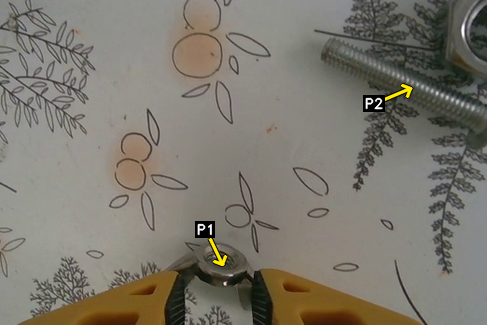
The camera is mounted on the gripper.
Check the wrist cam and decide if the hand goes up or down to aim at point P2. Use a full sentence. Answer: Aiming the end effector at point P2 requires, in the camera image, a move up.
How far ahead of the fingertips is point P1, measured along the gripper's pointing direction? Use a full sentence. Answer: The along-axis distance from the fingertips to point P1 works out to 6mm.
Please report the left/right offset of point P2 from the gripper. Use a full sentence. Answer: Measured left/right from the fingertips, point P2 sits 39mm right.
